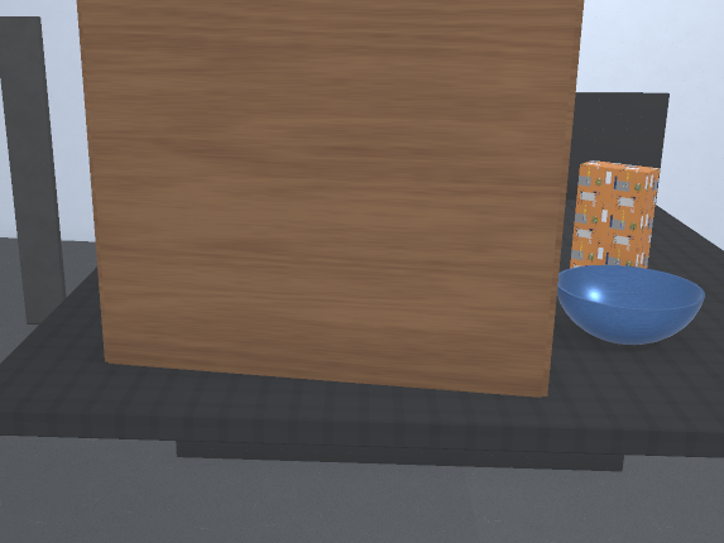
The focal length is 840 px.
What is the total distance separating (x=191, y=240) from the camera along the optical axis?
0.872 metres

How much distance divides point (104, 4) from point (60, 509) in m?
1.251

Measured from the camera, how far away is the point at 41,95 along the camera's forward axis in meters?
2.482

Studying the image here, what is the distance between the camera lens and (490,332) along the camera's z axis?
86.3 centimetres

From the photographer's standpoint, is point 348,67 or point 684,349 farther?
point 684,349

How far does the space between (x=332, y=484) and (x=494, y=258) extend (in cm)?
114.2

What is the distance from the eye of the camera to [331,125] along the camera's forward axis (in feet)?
2.686

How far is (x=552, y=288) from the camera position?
2.773 ft

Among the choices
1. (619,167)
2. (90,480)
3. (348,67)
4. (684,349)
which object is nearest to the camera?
(348,67)

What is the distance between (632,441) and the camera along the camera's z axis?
2.706 ft

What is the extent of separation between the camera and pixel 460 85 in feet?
2.603

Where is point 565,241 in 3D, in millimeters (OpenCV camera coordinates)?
(343, -50, 1451)

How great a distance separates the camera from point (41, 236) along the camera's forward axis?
2616mm

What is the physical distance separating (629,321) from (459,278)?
237mm

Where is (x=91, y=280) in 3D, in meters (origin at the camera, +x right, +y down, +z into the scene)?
(-0.394, 0.014, 1.203)

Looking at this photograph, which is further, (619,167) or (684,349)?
(619,167)

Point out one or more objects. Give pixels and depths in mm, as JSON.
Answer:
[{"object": "box", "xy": [613, 215], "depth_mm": 1114}, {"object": "bowl", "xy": [629, 294], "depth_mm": 1106}]

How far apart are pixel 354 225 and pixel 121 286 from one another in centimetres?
26.5
